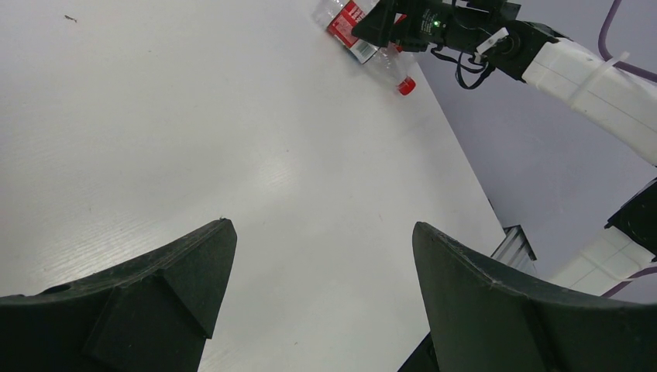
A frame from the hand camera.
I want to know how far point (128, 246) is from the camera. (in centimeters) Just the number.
36.9
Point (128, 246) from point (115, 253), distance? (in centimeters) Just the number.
1.4
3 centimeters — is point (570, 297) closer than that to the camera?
Nope
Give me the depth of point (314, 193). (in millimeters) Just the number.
513
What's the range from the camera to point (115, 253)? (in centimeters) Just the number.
36.2
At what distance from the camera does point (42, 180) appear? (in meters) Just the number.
0.342
